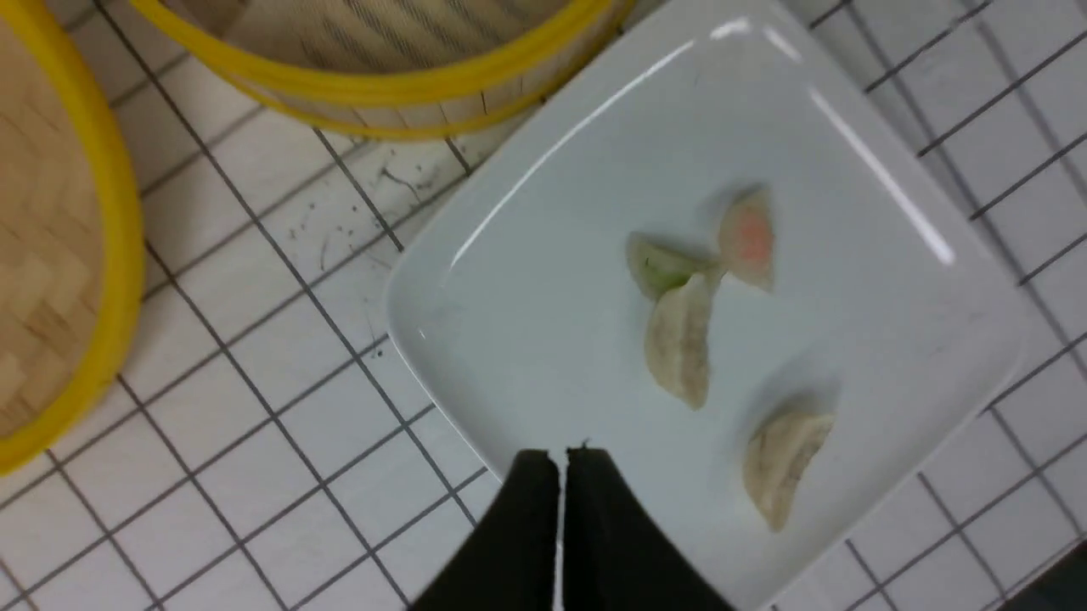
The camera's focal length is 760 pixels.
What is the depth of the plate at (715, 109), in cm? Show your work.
Actual size ≈ 23.8 cm
Edges: (531, 119), (876, 504)
Apparent size = sqrt((876 - 531)^2 + (504 - 119)^2) = 517 px
Distance = focal length * actual size / apparent size = 760 * 23.8 / 517 = 35.0 cm
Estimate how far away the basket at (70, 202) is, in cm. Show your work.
Actual size ≈ 15.9 cm
Edges: (71, 44), (71, 424)
Apparent size = 424 - 44 = 380 px
Distance = focal length * actual size / apparent size = 760 * 15.9 / 380 = 31.8 cm
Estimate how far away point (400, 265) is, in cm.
33.7
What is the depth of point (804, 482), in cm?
36.7
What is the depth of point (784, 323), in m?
0.365
